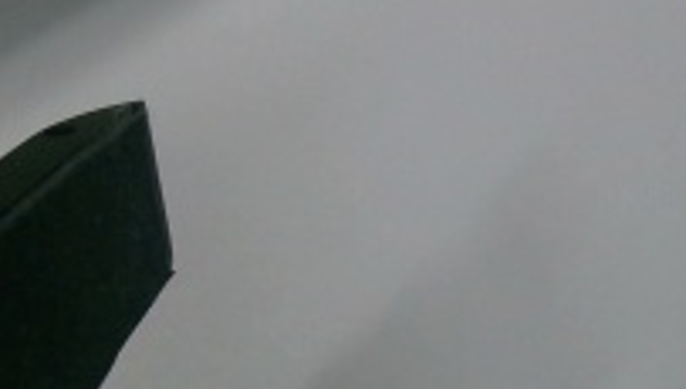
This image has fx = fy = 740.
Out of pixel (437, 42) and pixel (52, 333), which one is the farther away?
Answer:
Pixel (437, 42)
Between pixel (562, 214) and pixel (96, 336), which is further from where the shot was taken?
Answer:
Pixel (562, 214)
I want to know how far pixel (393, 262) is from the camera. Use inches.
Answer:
6.6 in
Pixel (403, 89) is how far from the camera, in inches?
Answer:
7.6 in
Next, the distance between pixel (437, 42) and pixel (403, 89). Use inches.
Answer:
0.8 in
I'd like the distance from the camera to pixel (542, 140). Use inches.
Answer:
7.3 in
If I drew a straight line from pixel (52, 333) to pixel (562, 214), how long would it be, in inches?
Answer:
4.9 in
